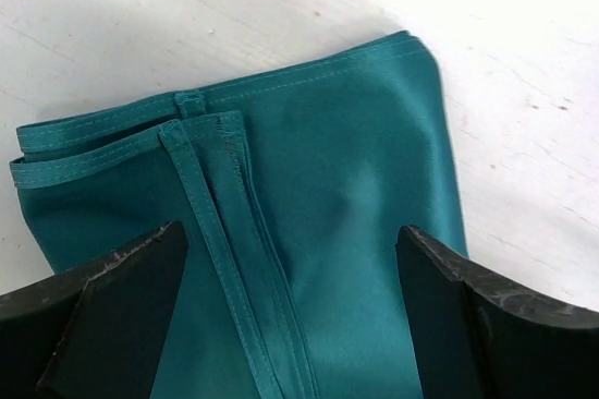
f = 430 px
Distance from the claw tips to the plain teal soft-cloth napkin @ (292, 171) is estimated at 38 mm.
